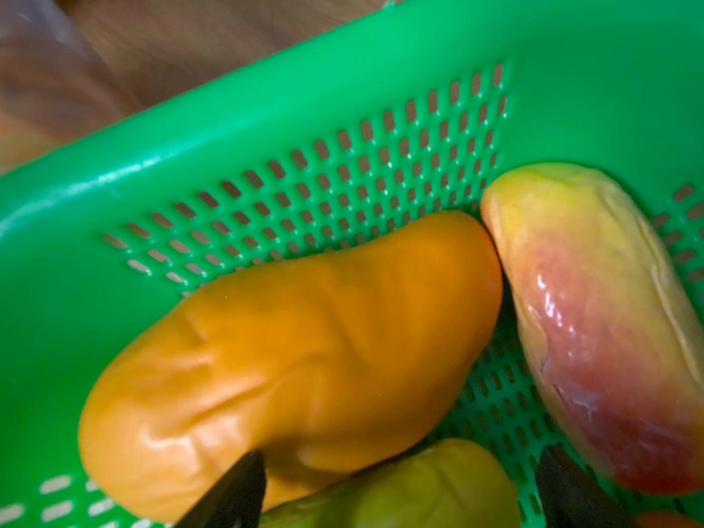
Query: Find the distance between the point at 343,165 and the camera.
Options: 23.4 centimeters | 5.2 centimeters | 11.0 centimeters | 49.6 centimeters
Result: 11.0 centimeters
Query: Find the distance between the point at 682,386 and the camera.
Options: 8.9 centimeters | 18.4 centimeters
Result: 8.9 centimeters
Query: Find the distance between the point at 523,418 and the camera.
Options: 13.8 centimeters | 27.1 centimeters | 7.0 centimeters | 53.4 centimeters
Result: 13.8 centimeters
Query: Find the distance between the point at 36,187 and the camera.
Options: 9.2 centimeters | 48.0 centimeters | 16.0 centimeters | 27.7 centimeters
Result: 9.2 centimeters
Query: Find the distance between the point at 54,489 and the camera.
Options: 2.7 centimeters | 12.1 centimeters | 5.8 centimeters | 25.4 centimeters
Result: 12.1 centimeters
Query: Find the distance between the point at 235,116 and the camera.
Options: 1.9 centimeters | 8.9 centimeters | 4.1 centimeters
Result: 8.9 centimeters
